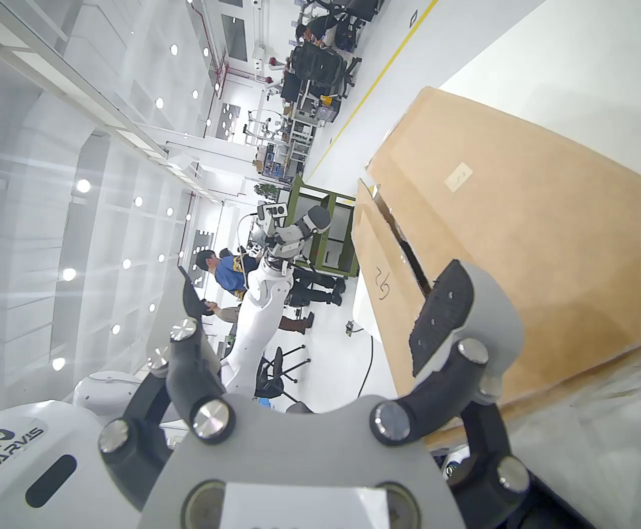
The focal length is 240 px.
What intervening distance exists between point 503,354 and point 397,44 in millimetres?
3193

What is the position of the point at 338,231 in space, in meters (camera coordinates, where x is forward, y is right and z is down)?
(2.150, 0.253, -0.183)

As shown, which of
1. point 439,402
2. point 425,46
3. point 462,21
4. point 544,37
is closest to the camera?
point 439,402

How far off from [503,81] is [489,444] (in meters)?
0.504

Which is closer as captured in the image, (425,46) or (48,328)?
(425,46)

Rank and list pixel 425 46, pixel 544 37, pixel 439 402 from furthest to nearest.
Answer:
pixel 425 46, pixel 544 37, pixel 439 402

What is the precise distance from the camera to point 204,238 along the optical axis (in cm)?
654.0

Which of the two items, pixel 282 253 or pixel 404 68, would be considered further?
pixel 404 68

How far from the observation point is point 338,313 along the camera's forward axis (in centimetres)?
257.4

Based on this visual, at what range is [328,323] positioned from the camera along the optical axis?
2.793 metres

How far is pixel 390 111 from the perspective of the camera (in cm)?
216.7

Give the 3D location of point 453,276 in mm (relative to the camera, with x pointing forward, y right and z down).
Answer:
(87, 54, 9)

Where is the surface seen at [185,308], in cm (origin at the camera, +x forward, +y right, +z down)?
(9.0, -4.7, 2.2)

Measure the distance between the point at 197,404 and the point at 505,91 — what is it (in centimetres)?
52.4

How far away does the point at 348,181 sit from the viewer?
115.09 inches

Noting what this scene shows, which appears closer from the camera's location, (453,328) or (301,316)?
(453,328)

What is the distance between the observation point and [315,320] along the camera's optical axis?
3.236m

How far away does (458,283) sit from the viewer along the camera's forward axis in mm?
84

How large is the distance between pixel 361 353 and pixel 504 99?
76.20 inches

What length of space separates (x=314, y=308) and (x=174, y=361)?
3.399m

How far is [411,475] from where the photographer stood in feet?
0.156

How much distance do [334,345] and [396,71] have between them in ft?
9.184

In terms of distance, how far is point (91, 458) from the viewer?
0.276 metres
